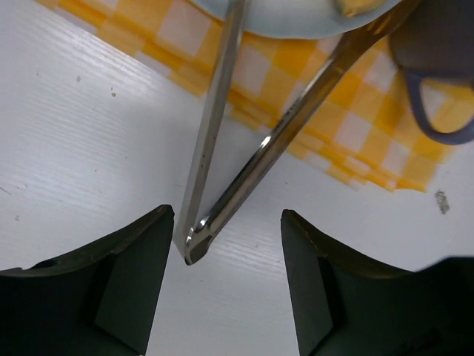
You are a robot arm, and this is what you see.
| distance from camera to the yellow checked cloth at (363,137) | 235 millimeters |
| the white plate at (280,18) offset from the jaw tips along pointing direction | 94 millimeters |
| sideways move to the yellow checked cloth at (363,137) | Right 108 millimeters |
| lateral correction for the white plate at (280,18) | Right |
